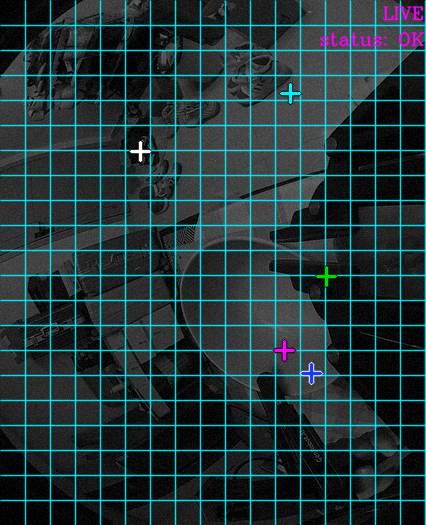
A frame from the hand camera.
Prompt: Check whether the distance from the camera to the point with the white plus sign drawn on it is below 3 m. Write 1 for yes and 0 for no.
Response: 1

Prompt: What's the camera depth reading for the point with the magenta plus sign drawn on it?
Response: 0.210 m.

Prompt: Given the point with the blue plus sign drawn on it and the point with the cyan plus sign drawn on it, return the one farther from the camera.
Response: The point with the cyan plus sign drawn on it.

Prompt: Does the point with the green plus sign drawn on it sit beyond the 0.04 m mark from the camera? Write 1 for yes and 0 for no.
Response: 1

